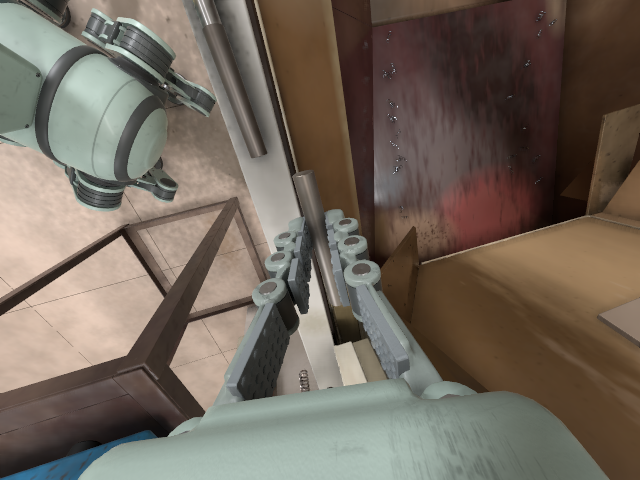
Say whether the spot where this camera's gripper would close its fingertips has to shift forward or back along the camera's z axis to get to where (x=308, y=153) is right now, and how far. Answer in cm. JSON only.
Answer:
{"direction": "forward", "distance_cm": 14.1}

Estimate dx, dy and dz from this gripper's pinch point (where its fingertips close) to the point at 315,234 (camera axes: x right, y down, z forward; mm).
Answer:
(-2, -3, 6)

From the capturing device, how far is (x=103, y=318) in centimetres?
107.4

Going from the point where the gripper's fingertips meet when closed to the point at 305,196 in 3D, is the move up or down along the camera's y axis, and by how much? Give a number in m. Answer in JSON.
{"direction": "up", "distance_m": 0.027}

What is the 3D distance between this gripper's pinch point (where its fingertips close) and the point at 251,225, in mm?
936

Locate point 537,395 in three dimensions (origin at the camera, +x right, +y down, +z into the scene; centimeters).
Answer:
(17.2, 12.3, 17.8)

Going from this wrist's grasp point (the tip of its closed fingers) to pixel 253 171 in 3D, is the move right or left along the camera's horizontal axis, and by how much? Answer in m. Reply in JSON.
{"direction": "left", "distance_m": 0.056}

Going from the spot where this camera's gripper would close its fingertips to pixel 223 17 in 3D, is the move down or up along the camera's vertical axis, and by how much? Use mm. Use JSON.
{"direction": "up", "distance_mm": 147}

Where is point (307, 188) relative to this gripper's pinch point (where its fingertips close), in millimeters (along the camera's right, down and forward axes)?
(-7, -32, -10)

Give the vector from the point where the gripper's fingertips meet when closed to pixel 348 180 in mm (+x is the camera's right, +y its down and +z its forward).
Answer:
(47, -96, 214)

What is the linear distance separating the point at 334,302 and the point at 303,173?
0.347ft

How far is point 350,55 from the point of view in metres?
0.355

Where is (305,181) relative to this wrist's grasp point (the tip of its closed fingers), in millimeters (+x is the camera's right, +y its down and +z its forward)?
(-8, -35, -12)

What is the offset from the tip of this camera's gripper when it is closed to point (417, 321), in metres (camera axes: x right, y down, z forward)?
(0.114, 0.095, 0.110)

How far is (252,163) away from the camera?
0.189 m

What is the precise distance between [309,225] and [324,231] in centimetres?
1.1

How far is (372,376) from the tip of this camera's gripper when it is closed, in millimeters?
198

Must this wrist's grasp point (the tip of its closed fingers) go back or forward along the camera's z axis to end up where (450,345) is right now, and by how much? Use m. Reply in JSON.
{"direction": "forward", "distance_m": 0.078}

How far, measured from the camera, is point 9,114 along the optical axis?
1.267 feet
